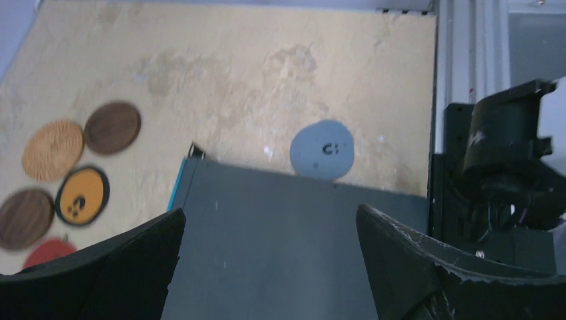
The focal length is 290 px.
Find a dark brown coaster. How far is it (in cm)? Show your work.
Pixel: (113, 126)
Endpoints: (85, 141), (139, 114)
Size in the image = √((139 − 85)² + (141 − 114)²) = 60 px
Real size ≈ 8.9 cm
Depth = focal length × real size / size in the image = 290 × 8.9 / 60 = 43.0 cm
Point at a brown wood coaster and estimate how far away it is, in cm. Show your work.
Pixel: (55, 145)
Endpoints: (29, 175), (79, 125)
Size in the image = √((79 − 29)² + (175 − 125)²) = 71 px
Real size ≈ 10.1 cm
Depth = focal length × real size / size in the image = 290 × 10.1 / 71 = 41.3 cm
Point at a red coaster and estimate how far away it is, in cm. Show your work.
Pixel: (55, 248)
Endpoints: (27, 257), (70, 242)
Size in the image = √((70 − 27)² + (257 − 242)²) = 46 px
Real size ≈ 6.2 cm
Depth = focal length × real size / size in the image = 290 × 6.2 / 46 = 39.1 cm
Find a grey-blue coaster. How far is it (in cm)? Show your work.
Pixel: (321, 151)
Endpoints: (290, 150), (353, 150)
Size in the image = 353 − 290 = 63 px
Real size ≈ 8.3 cm
Depth = focal length × real size / size in the image = 290 × 8.3 / 63 = 38.2 cm
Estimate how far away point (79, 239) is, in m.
0.387
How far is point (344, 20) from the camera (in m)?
0.442
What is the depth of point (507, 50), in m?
0.383
